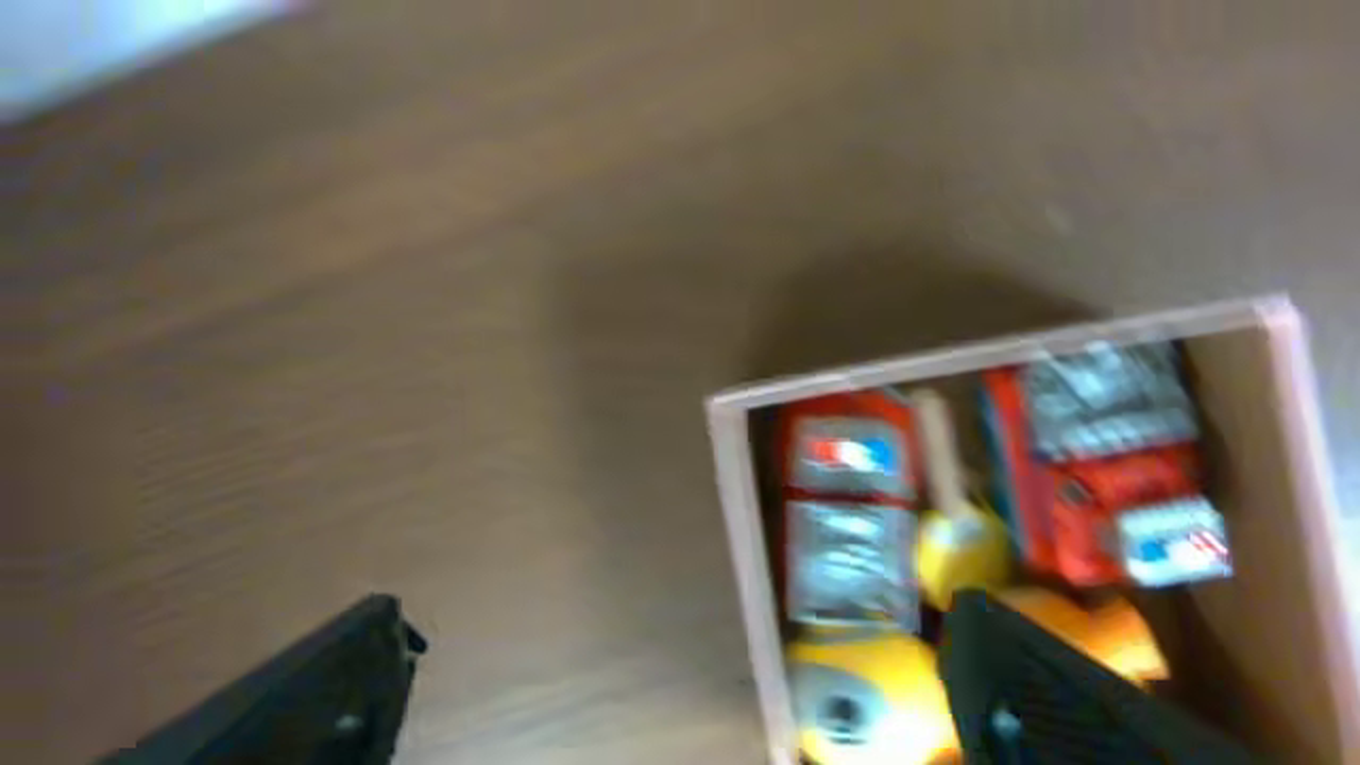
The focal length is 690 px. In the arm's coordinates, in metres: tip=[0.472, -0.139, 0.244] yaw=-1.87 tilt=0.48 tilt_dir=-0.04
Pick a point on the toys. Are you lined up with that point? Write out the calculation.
Toys: pixel (1095, 479)
Going straight down, the gripper lands at: (746, 457)
Error right in the image ≈ 0.137 m
Error up in the image ≈ 0.000 m
Image right, in the arm's axes = (cos(yaw), sin(yaw)) = (cos(-1.87), sin(-1.87)) = (-0.295, -0.956)
Image up, in the arm's axes = (-sin(yaw), cos(yaw)) = (0.956, -0.295)
Move = error right · image right + error up · image up = 0.137 · (-0.295, -0.956) + 0.000 · (0.956, -0.295) = (-0.040, -0.131) m
New position = tip + move = (0.472, -0.139) + (-0.040, -0.131) = (0.432, -0.270) m
Length of the move = √((-0.040)² + (-0.131)²) = 0.137 m
Lined up (within 0.02 m)? 0.137 ≥ 0.02, so no
